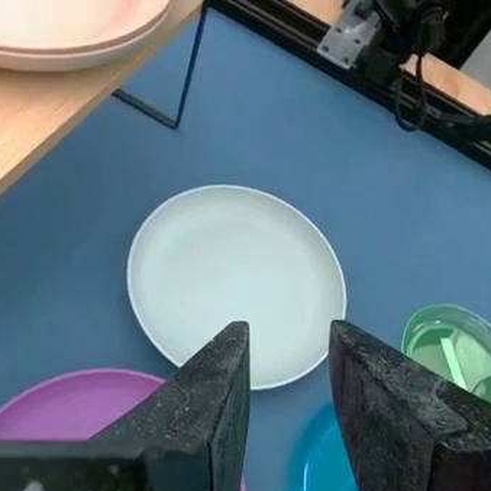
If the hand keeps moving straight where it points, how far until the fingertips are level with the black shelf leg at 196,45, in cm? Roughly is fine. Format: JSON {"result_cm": 42}
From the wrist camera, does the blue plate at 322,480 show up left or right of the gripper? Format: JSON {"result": "right"}
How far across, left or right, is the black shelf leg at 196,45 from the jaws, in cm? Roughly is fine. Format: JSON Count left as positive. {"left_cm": 7}
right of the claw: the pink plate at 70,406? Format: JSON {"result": false}
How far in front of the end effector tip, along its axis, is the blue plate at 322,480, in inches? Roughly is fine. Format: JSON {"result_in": 7}
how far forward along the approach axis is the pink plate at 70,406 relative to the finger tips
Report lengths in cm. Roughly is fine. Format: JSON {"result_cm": 18}
